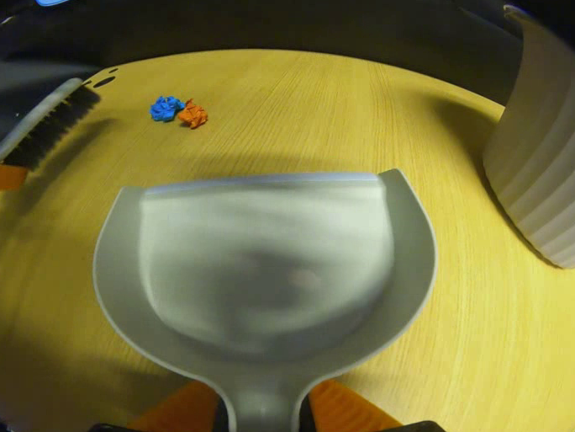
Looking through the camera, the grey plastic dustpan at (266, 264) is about 17 cm away.
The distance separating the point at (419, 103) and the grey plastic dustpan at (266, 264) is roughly 33 cm.
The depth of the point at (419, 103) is 32 cm.
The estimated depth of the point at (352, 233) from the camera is 18 cm.
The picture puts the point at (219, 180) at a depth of 19 cm.
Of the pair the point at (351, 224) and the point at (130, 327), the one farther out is the point at (351, 224).
